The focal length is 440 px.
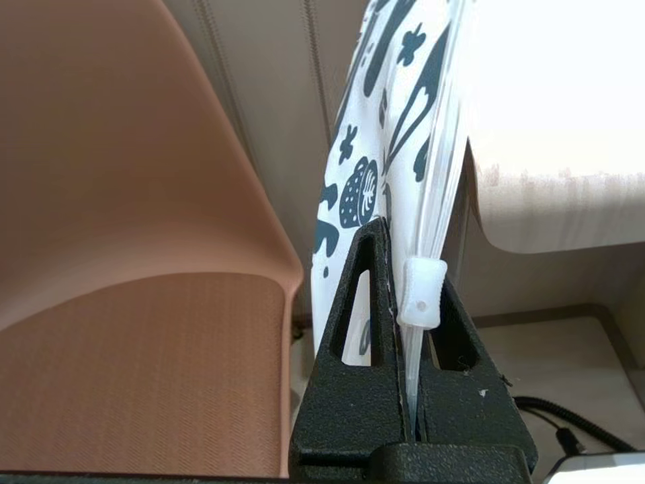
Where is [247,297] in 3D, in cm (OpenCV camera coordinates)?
(-10.5, 7.9, 62.5)

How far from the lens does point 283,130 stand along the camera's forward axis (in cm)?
71.6

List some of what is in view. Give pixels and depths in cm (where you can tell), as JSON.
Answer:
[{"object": "chair", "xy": [89, 236], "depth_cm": 68.0}, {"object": "white slider", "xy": [422, 293]}]

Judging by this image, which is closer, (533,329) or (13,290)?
(13,290)

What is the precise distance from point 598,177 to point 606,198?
0.046 feet

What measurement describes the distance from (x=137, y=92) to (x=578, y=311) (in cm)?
125.6

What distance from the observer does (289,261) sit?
0.639 metres

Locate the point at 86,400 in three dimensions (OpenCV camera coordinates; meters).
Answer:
(-0.284, 0.192, 0.539)

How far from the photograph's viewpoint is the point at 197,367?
56.2 centimetres

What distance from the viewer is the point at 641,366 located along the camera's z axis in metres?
1.143

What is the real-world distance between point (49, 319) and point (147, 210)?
214 mm

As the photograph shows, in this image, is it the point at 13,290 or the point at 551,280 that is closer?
the point at 13,290

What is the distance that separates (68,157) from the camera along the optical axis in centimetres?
58.2

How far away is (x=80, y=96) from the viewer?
528mm

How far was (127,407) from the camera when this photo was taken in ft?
1.708

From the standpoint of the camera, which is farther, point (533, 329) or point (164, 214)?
point (533, 329)

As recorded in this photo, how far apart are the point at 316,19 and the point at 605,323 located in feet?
3.911

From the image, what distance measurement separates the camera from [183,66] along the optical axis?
52.1cm
